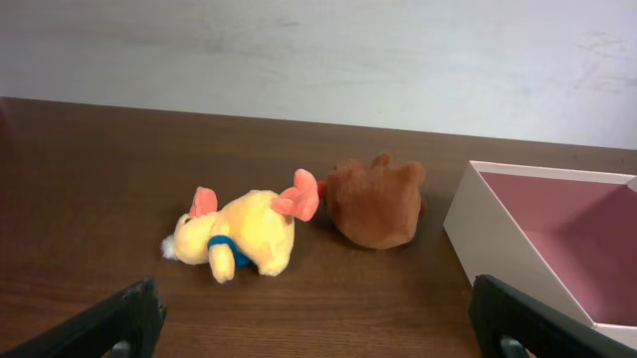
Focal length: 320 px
Measured left/right from the fingertips, the brown plush toy sits 5.7 cm right.
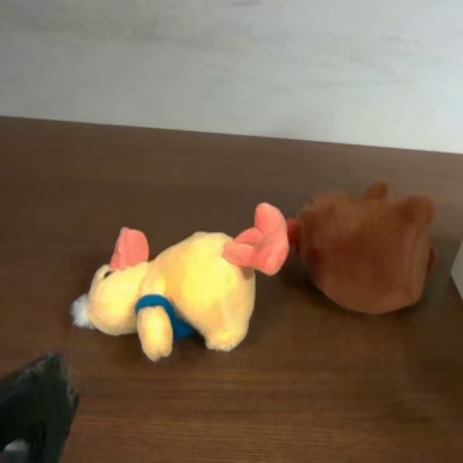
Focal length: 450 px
Measured left/right from the fingertips, the brown plush toy sits 5.1 cm right.
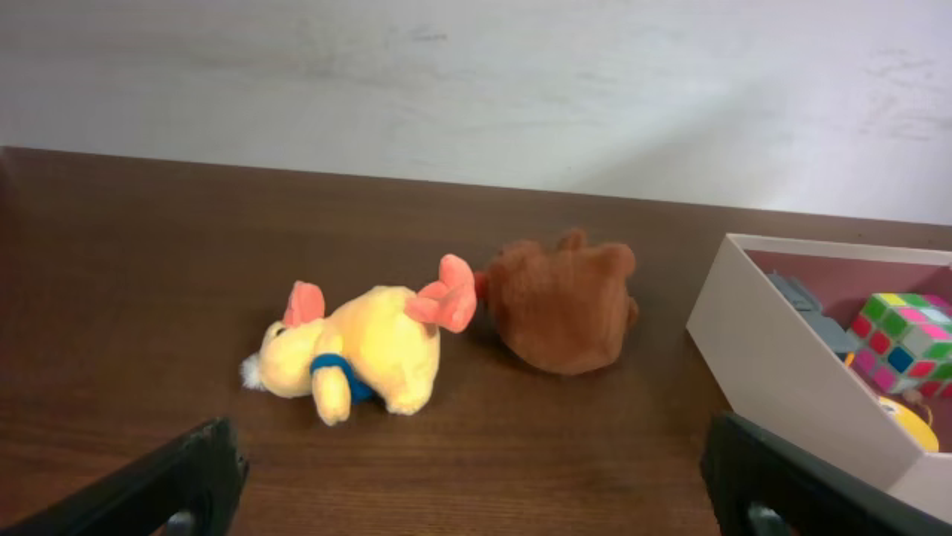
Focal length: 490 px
Measured left/right from the fingertips, the brown plush toy sits 5.7 cm right.
